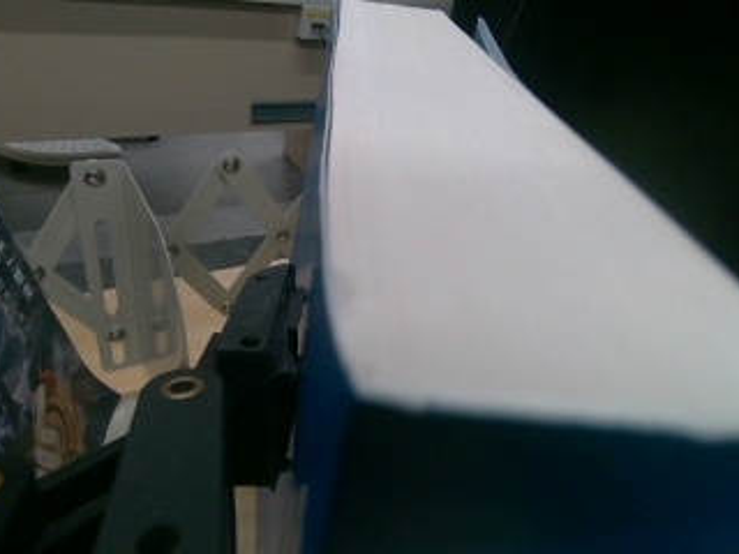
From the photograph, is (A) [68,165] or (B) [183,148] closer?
(A) [68,165]

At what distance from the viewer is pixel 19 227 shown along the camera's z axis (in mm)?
1431

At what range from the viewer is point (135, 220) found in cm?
23.8

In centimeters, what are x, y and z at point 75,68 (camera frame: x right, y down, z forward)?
(-72.3, -51.3, 116.7)

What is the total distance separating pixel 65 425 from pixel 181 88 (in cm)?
129.2

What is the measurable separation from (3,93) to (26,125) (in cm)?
8.9

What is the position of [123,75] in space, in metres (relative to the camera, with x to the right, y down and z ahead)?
(-0.632, -0.519, 1.234)

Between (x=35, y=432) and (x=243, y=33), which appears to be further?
(x=243, y=33)

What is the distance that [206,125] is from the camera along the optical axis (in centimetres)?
142.8

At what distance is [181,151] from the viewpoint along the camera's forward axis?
2039mm

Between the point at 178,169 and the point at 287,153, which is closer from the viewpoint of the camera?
the point at 178,169

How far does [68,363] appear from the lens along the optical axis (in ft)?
0.829

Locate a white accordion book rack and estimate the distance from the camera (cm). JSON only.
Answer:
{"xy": [121, 266], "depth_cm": 25.6}

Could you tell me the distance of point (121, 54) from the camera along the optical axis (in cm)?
120.2

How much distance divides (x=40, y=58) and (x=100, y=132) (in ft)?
0.721

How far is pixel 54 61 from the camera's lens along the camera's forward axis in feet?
3.720

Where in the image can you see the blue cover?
(319, 347)

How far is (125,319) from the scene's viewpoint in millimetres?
275

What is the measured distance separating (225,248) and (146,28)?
627mm
